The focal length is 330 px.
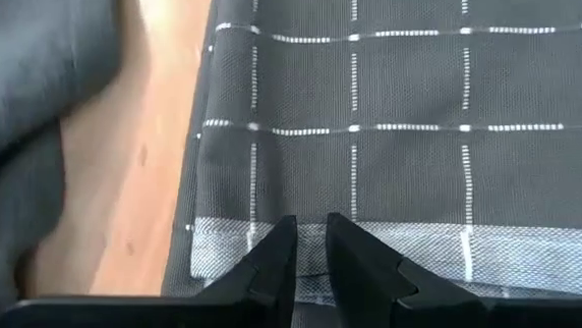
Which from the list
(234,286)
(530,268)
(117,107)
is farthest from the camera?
(117,107)

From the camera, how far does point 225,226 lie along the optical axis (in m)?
0.104

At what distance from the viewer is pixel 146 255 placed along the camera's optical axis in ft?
0.381

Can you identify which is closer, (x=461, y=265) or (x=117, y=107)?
(x=461, y=265)

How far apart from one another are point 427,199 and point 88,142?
12.3cm

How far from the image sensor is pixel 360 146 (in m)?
0.108

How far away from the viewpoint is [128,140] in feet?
0.399

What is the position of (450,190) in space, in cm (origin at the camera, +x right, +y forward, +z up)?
(5.0, 10.3, -0.9)

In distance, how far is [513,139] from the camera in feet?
0.343

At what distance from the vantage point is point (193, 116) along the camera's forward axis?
4.68 inches

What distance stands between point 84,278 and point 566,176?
0.543 ft

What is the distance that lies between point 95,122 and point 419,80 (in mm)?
118

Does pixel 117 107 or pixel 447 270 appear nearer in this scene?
pixel 447 270

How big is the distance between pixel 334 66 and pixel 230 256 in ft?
0.237

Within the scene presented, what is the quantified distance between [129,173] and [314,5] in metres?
0.091

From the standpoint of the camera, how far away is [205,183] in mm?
106

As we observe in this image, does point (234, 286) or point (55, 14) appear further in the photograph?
point (55, 14)

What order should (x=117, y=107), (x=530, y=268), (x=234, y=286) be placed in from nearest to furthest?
(x=234, y=286) < (x=530, y=268) < (x=117, y=107)

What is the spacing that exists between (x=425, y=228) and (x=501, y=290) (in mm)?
29

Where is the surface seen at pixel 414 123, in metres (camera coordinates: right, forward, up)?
(0.040, 0.107, 0.013)

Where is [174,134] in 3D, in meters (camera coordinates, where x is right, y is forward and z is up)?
(-0.043, 0.121, 0.011)

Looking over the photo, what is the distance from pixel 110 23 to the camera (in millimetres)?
126

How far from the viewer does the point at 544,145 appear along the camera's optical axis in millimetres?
104
